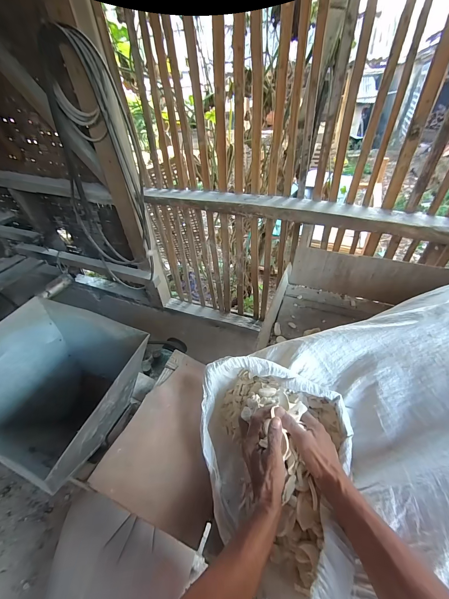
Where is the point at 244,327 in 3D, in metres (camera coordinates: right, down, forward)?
(0.103, 0.143, 1.297)

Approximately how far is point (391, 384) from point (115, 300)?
1.472 m

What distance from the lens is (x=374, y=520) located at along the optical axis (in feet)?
1.077

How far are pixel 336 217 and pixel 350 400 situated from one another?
0.538m

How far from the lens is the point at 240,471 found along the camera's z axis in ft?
1.647

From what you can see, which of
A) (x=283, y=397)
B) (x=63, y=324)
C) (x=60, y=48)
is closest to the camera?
(x=283, y=397)

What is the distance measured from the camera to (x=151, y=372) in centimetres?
72.5

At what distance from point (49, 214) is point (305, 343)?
1.471 m

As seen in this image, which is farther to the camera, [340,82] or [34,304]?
[340,82]

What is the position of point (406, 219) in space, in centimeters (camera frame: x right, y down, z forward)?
(52.9, -23.1, 73.2)

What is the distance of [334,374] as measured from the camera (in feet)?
1.788

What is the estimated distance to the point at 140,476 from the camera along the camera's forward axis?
0.460 metres

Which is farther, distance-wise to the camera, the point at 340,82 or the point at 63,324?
the point at 340,82

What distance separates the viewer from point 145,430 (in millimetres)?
511

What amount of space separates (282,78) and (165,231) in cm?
71.3

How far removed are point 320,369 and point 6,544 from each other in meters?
1.602

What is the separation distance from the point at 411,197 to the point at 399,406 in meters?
0.612

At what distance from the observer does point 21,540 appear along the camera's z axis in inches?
44.32

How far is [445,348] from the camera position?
0.484 metres

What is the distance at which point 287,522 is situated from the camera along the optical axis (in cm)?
40.9

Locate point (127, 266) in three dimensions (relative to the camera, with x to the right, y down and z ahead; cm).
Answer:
(-47.7, -16.1, 124.4)

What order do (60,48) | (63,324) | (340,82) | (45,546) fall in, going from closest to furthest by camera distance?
(63,324)
(340,82)
(60,48)
(45,546)
